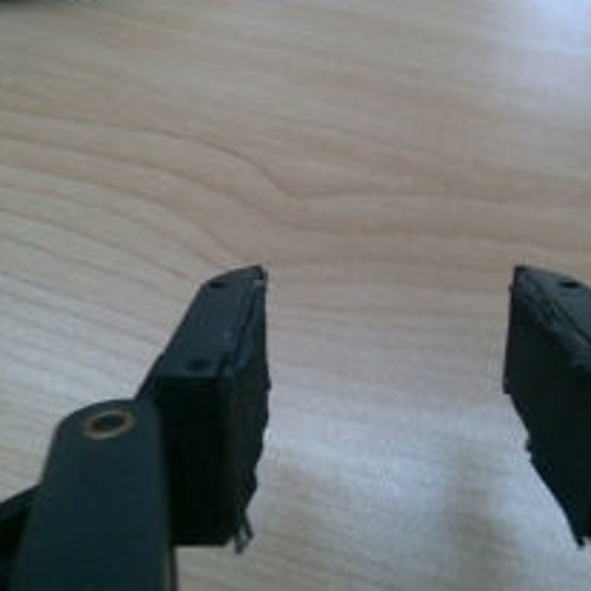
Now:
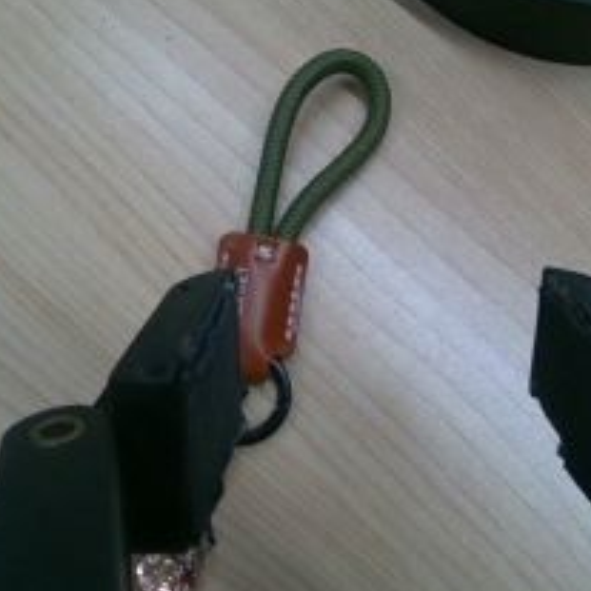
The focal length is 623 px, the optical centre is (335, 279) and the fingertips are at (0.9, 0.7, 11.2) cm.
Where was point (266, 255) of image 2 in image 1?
out of view
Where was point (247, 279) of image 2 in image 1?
out of view
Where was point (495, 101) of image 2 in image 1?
[24, 28]
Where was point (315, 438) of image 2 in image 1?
out of view
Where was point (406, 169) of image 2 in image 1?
out of view
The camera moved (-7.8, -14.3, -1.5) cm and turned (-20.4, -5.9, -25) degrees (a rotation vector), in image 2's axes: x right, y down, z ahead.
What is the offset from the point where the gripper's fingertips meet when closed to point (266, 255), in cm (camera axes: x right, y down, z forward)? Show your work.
In image 1: out of view, so can't triangulate
Estimated depth ~ 17.2 cm
Right of the camera = (x - centre x) * depth / focal length = (266 - 335) * 17.2 / 623 = -1.9 cm
Down from the camera = (y - centre y) * depth / focal length = (255 - 279) * 17.2 / 623 = -0.7 cm
Offset = (right, down, depth) - fingertips = (-1.9, -0.7, 17.2) - (0.9, 0.7, 11.2) = (-2.8, -1.4, 6.0) cm
Is that point where the fingertips would close? no
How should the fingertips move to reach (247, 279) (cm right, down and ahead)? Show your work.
In image 1: out of view, so can't triangulate
Estimated depth ~ 17.0 cm
Right of the camera = (x - centre x) * depth / focal length = (247 - 335) * 17.0 / 623 = -2.4 cm
Down from the camera = (y - centre y) * depth / focal length = (279 - 279) * 17.0 / 623 = 0.0 cm
Offset = (right, down, depth) - fingertips = (-2.4, 0.0, 17.0) - (0.9, 0.7, 11.2) = (-3.3, -0.7, 5.8) cm
Is that point where the fingertips would close? no
